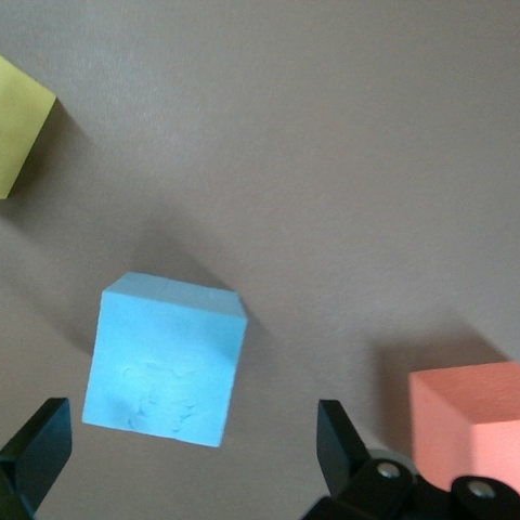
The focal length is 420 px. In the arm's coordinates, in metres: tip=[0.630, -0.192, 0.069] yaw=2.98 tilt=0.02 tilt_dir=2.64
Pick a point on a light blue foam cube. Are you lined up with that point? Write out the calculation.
Light blue foam cube: at (164, 360)
Where the gripper would land: (195, 407)
Offset right in the image ≈ -0.013 m
Offset up in the image ≈ 0.021 m
Image right, in the arm's axes = (cos(yaw), sin(yaw)) = (cos(2.98), sin(2.98)) = (-0.987, 0.161)
Image up, in the arm's axes = (-sin(yaw), cos(yaw)) = (-0.161, -0.987)
Move = offset right * image right + offset up * image up = -0.013 * (-0.987, 0.161) + 0.021 * (-0.161, -0.987) = (0.009, -0.023) m
Target = tip + move = (0.630, -0.192) + (0.009, -0.023) = (0.639, -0.215) m
Length of the move = sqrt(0.009^2 + (-0.023)^2) = 0.025 m
Lined up (within 0.02 m)? 0.025 >= 0.02, so no
